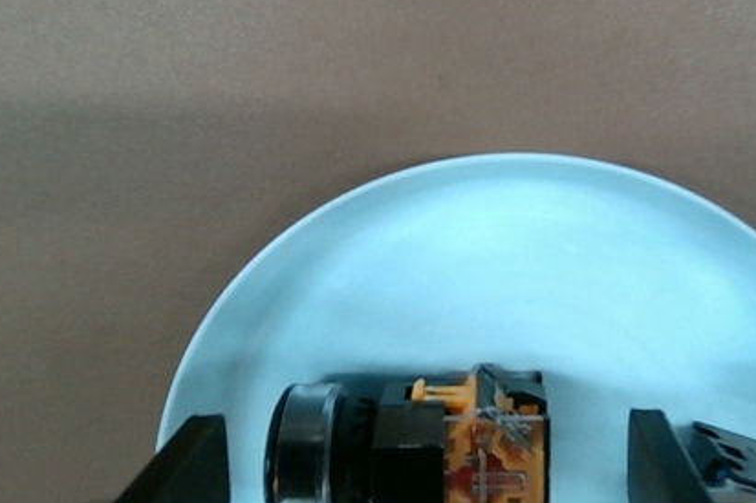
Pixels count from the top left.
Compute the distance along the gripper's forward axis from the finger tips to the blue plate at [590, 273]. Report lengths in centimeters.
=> 2.4
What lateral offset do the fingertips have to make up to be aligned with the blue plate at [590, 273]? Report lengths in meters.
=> 0.040 to the right
